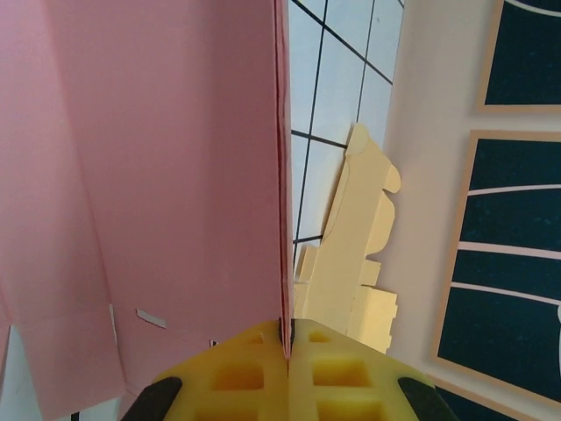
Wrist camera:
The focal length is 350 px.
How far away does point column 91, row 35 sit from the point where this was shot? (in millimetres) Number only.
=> 148
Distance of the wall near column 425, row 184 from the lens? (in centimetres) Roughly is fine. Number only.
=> 49
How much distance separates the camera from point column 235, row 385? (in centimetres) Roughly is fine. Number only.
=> 7
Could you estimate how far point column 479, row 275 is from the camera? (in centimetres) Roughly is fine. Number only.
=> 46
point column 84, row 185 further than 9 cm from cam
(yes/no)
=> yes
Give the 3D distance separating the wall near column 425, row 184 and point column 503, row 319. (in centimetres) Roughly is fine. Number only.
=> 20
